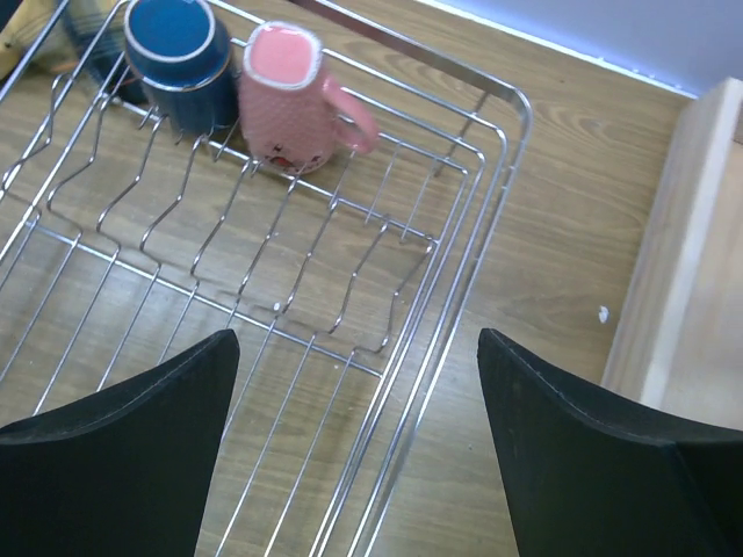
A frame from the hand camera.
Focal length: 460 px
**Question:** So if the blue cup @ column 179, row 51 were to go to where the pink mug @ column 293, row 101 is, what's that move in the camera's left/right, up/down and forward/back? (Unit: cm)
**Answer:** right 6.6, down 2.9, forward 0.2

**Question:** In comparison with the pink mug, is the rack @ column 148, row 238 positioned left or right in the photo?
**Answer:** left

